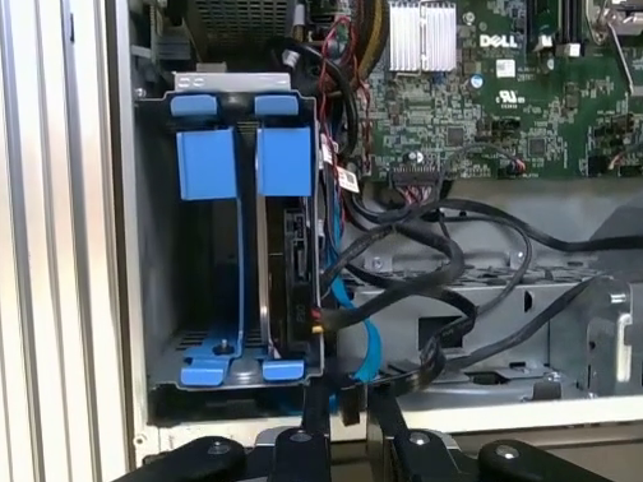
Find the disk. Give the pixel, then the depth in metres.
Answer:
[291,246], 0.205 metres

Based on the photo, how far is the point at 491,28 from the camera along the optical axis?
344 millimetres

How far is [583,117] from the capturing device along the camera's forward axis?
35.7cm

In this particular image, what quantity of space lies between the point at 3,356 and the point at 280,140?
260mm

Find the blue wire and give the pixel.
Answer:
[371, 348]

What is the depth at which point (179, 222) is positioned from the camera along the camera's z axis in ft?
0.893

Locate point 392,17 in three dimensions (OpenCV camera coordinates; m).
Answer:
(0.046, -0.145, 0.330)

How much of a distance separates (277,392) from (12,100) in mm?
268

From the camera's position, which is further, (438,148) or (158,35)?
(438,148)

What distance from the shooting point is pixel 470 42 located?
343 mm

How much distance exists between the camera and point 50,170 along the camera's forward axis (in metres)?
0.327

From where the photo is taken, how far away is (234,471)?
9.7cm

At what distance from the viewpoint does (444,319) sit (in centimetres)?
26.8

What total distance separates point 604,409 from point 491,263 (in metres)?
0.171

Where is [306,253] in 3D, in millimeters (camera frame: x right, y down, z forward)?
(-6, 5, 206)

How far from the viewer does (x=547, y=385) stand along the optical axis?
0.688 ft

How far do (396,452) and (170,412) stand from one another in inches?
4.51

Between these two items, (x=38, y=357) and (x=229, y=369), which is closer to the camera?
(x=229, y=369)

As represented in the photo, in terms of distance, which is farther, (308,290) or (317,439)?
(308,290)
